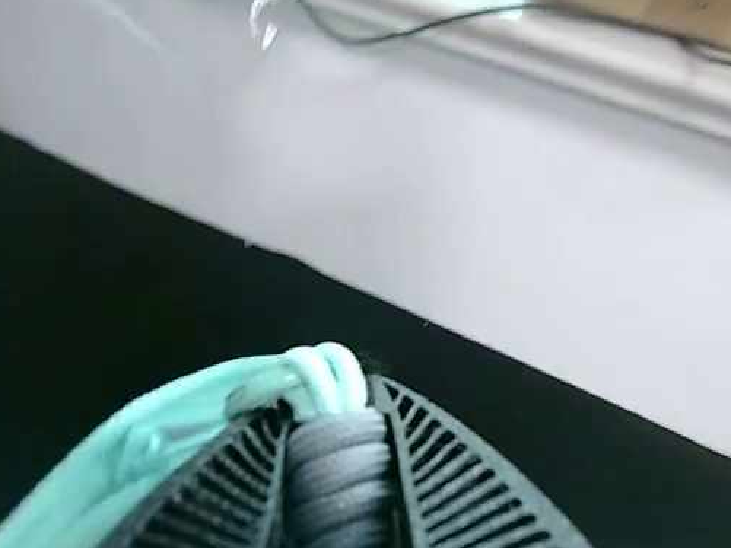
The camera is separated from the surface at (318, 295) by 61.0 cm.
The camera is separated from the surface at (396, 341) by 57.6 cm.
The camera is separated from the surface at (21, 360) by 51.4 cm.
